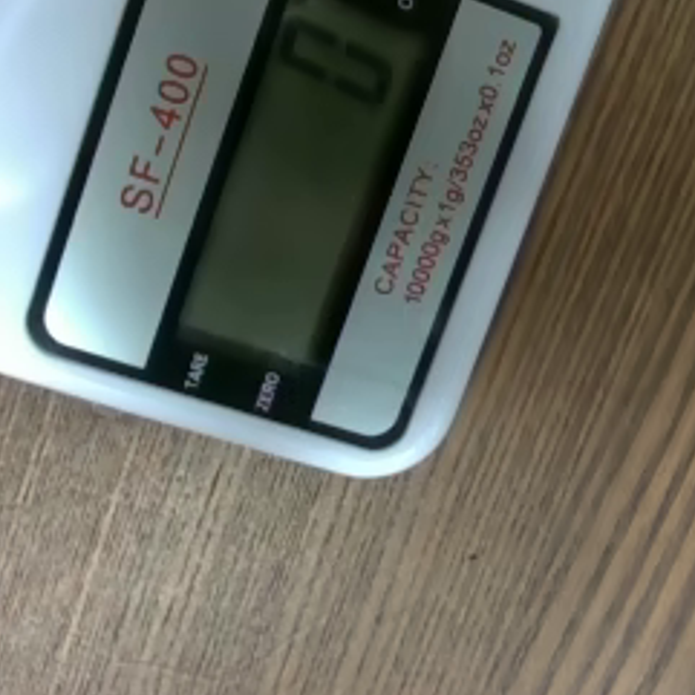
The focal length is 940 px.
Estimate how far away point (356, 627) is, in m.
0.160
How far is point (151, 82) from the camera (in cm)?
12.5
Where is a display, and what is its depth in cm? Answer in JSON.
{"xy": [344, 64], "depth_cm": 12.9}
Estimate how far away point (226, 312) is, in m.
0.132
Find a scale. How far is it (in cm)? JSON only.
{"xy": [165, 183], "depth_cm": 12.8}
